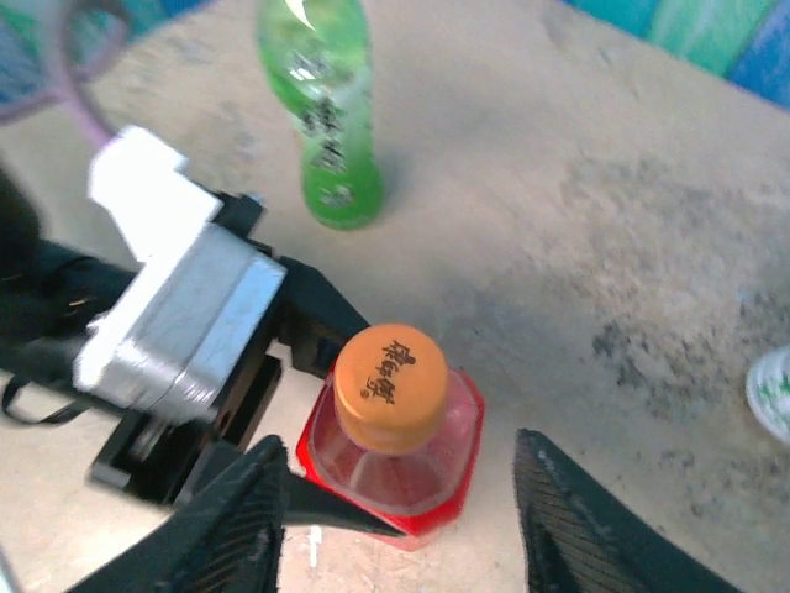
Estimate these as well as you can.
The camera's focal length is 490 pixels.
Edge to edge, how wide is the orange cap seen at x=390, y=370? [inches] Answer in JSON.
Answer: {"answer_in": 1}
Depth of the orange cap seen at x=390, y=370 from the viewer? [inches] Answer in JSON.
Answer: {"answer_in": 5}
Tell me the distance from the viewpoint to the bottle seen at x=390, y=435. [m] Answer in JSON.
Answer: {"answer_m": 0.12}
